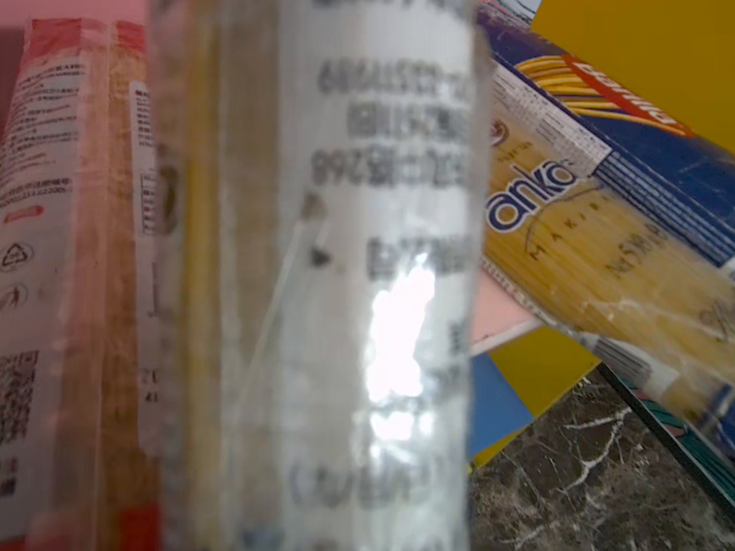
The range from the camera to the spot at (535, 220) is 203 millimetres.
distance from the spot at (535, 220) to the spot at (0, 499) is roughly 196 millimetres
Between the spot at (128, 165) and the spot at (20, 76), the object deeper in the scene is the spot at (20, 76).
